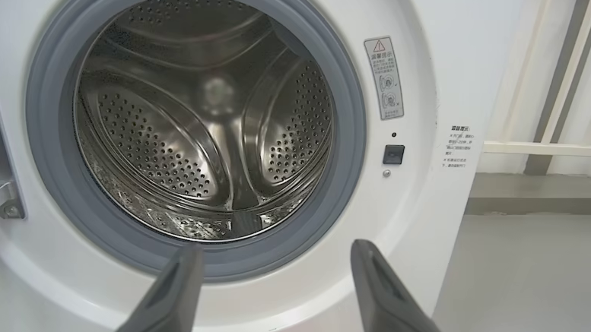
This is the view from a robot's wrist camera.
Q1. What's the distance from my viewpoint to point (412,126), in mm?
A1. Roughly 416 mm

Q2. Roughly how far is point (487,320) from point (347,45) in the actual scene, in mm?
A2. Roughly 796 mm

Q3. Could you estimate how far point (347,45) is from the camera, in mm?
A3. Roughly 381 mm

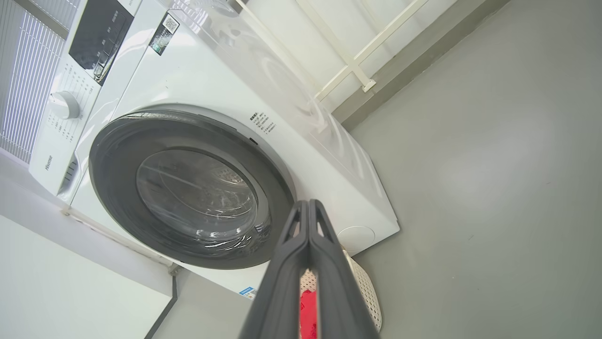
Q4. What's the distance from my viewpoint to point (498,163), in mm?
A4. Roughly 592 mm

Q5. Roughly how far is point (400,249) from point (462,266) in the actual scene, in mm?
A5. Roughly 172 mm

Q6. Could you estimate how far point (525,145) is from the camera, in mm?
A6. Roughly 561 mm

